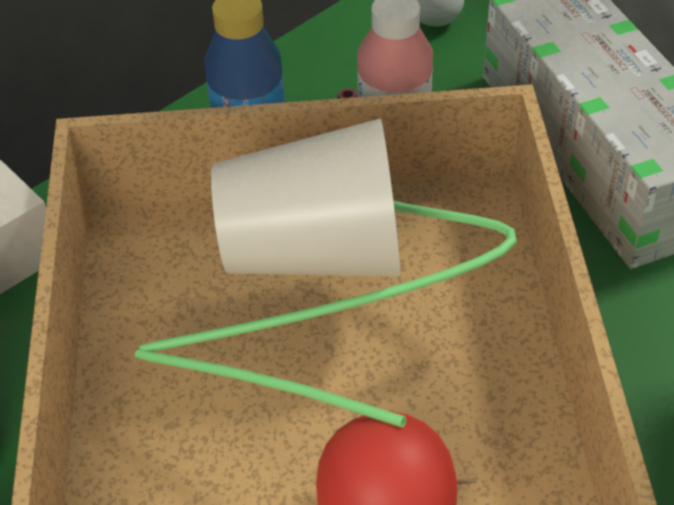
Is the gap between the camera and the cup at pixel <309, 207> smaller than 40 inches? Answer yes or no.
yes
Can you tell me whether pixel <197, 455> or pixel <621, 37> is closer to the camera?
pixel <197, 455>
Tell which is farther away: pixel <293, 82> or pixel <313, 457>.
pixel <293, 82>
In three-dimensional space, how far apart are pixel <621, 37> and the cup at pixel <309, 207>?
11.2 inches
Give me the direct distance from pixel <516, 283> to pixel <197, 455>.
8.9 inches
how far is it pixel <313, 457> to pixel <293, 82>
12.8 inches
